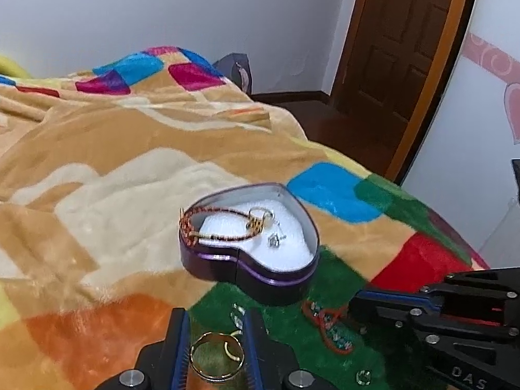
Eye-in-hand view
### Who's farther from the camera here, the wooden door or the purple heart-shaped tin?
the wooden door

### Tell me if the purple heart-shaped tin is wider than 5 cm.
yep

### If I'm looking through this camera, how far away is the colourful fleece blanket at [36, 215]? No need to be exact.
25 cm

